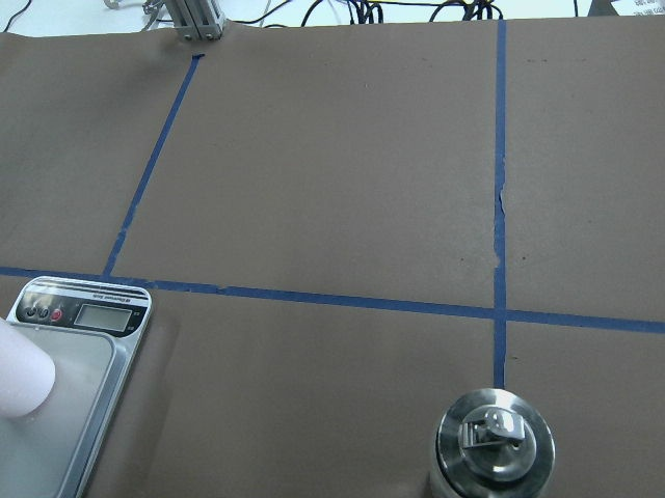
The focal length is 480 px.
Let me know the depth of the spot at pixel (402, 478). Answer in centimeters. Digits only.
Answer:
36.5
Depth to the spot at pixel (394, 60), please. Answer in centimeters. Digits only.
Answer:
59.9
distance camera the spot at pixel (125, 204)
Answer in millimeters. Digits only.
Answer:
547
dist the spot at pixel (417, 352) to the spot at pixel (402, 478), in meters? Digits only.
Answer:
0.100
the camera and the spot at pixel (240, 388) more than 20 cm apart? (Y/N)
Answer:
Y.
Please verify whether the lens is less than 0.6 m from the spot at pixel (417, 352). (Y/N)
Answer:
Y.
